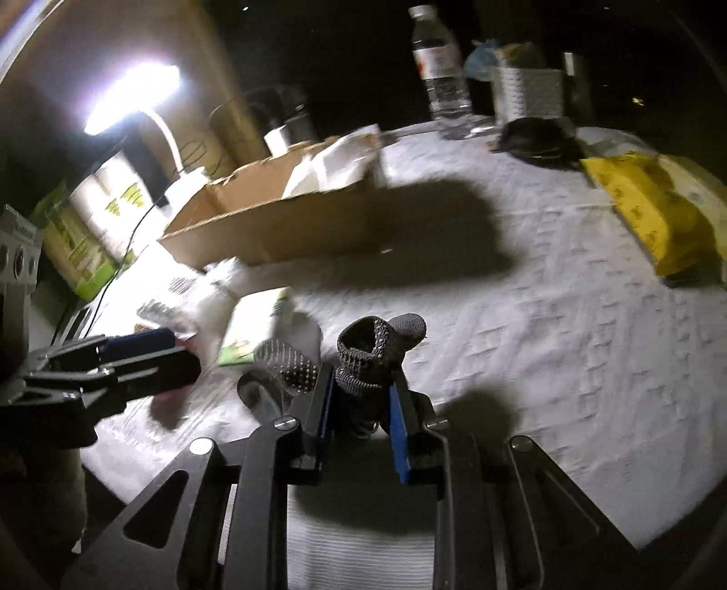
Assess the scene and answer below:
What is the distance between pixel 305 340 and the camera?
0.614 feet

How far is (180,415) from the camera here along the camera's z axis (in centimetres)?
17.9

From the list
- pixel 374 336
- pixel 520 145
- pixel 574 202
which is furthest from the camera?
pixel 520 145

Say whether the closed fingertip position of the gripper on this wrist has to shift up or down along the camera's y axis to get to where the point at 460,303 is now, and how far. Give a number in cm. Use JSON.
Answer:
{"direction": "up", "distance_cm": 3.1}

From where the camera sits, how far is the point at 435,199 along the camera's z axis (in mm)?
268

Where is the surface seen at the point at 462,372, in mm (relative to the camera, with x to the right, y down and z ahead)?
(60, 44, 151)

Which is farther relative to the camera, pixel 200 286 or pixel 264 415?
pixel 200 286

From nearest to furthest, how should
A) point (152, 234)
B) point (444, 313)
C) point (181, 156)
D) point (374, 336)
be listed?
1. point (374, 336)
2. point (444, 313)
3. point (152, 234)
4. point (181, 156)

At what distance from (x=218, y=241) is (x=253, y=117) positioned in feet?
1.657

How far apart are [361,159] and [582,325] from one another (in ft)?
0.661

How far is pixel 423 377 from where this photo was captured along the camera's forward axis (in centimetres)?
15.6

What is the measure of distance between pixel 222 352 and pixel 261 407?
0.188ft

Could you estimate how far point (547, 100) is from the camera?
10.56 inches

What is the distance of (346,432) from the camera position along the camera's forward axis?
0.366 feet

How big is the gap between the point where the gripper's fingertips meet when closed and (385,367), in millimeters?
23

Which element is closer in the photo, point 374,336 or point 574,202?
point 374,336

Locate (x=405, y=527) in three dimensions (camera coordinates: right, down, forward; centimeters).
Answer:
(2.3, 11.6, 10.3)

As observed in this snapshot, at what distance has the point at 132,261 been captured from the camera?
424 millimetres

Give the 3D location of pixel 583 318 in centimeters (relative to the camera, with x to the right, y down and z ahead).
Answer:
(14.7, 1.4, 14.1)

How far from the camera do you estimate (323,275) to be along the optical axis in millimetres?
238

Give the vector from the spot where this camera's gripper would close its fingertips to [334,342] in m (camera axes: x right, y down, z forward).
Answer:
(-0.018, -0.005, 0.061)

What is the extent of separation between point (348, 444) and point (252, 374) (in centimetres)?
7.1

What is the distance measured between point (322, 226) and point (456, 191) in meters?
0.151

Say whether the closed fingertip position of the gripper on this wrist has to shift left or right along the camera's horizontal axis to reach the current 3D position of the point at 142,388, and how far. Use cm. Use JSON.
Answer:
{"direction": "left", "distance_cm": 9.6}

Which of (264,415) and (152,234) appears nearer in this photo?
(264,415)

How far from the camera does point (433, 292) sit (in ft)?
0.636

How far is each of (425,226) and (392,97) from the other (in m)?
0.409
